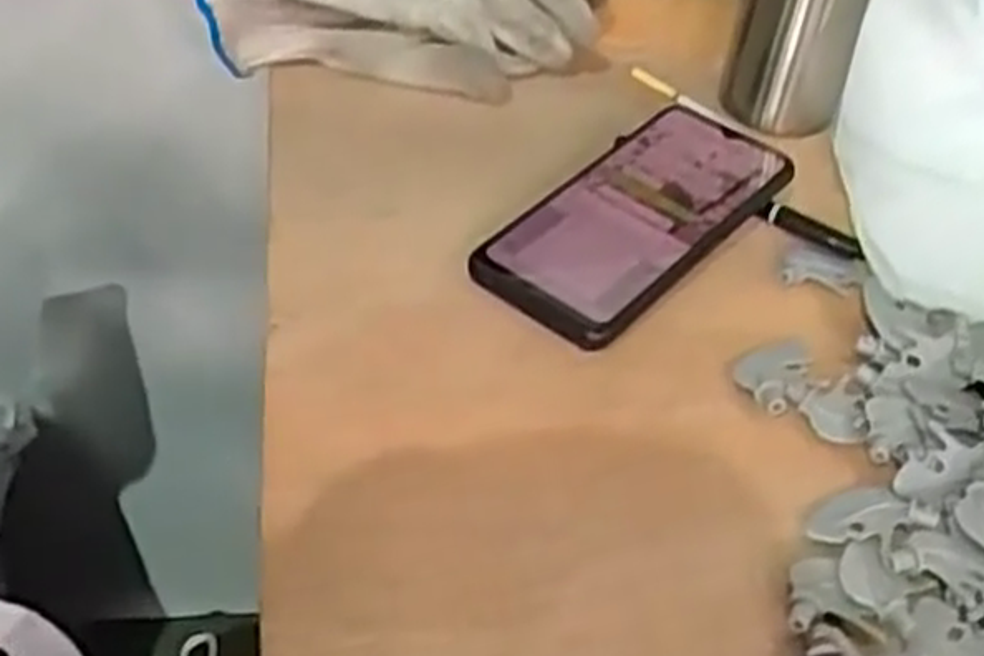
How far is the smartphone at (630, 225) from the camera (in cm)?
54.7
